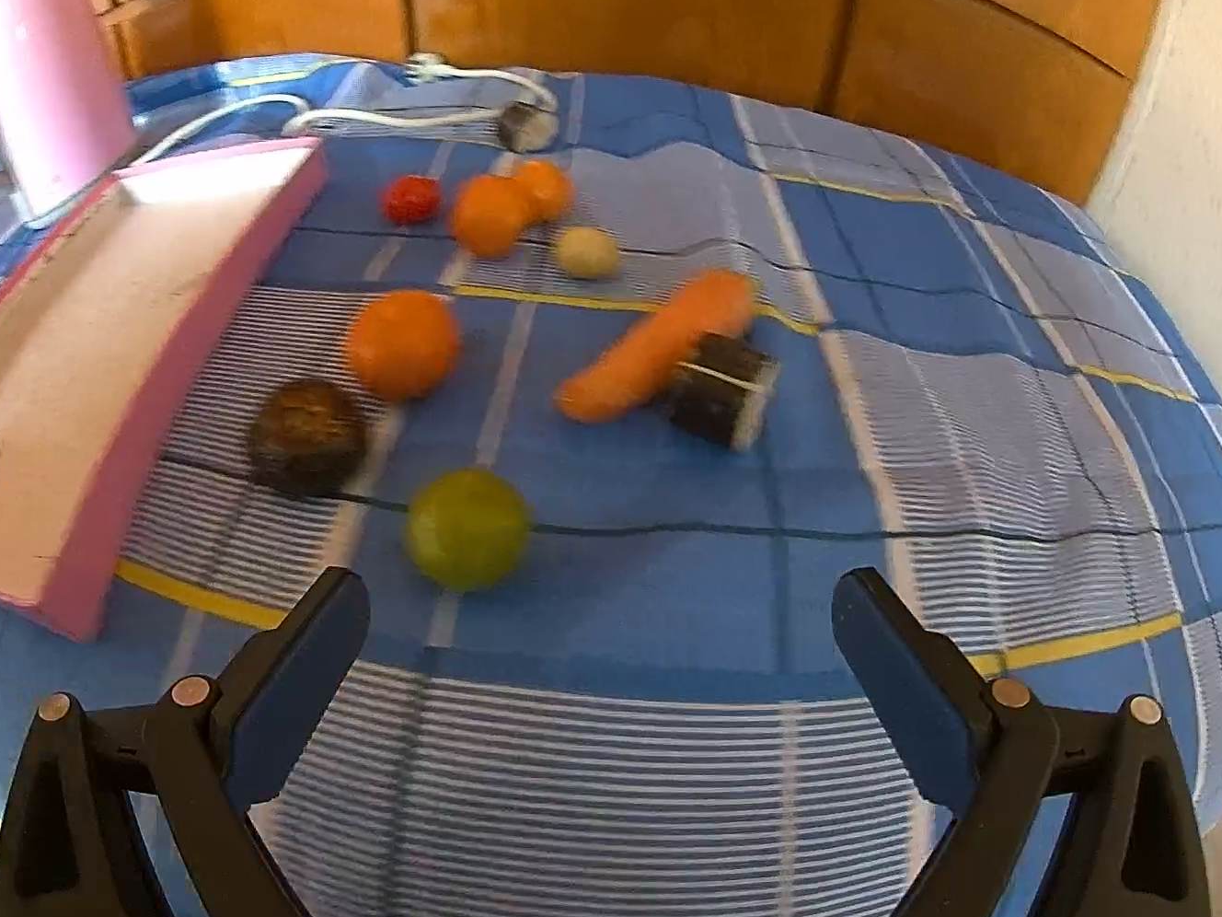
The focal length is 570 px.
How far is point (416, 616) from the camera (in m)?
0.142
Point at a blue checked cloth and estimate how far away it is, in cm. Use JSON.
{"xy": [704, 727], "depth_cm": 12.7}
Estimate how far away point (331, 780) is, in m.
0.108
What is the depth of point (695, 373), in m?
0.174
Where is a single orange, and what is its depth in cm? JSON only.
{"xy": [401, 342], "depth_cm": 17.9}
